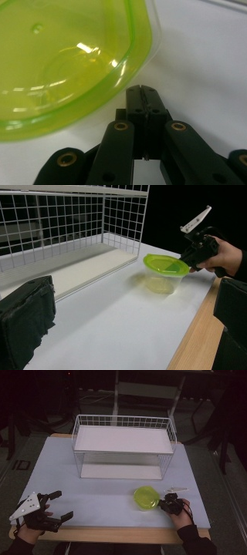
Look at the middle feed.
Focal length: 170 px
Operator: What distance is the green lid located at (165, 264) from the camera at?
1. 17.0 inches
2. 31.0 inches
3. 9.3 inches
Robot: 1
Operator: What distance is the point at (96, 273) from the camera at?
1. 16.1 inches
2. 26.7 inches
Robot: 1
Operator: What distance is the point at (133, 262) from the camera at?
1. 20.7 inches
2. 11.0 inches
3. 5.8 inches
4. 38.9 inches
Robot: 1
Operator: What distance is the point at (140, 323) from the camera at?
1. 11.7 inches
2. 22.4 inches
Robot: 1
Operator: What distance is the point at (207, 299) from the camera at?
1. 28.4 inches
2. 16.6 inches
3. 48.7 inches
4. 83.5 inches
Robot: 2
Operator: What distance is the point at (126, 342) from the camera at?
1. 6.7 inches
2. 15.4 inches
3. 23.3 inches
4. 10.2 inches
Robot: 4
